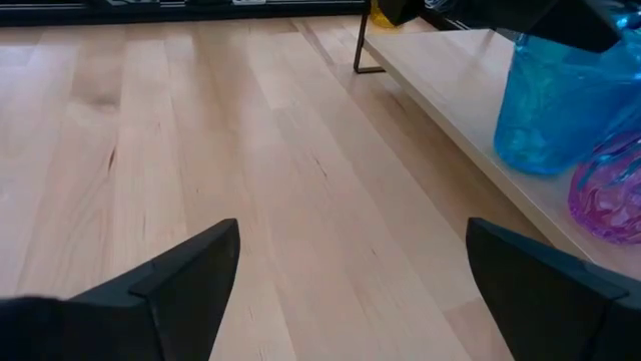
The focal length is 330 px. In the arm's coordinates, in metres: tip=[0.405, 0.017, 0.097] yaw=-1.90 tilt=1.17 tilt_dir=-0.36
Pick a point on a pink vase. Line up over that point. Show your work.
Pink vase: pixel (604, 200)
Going straight down, the gripper lands at: (328, 350)
Offset right in the image: about 0.155 m
Offset up in the image: about 0.060 m
Image right, in the arm's axes = (cos(yaw), sin(yaw)) = (cos(-1.90), sin(-1.90)) = (-0.323, -0.946)
Image up, in the arm's axes = (-sin(yaw), cos(yaw)) = (0.946, -0.323)
Move = offset right * image right + offset up * image up = 0.155 * (-0.323, -0.946) + 0.060 * (0.946, -0.323) = (0.007, -0.166) m
New position = tip + move = (0.405, 0.017) + (0.007, -0.166) = (0.412, -0.149) m
Distance to move = sqrt(0.007^2 + (-0.166)^2) = 0.166 m
Lined up to begin with (within 0.02 m)? 0.166 >= 0.02, so no
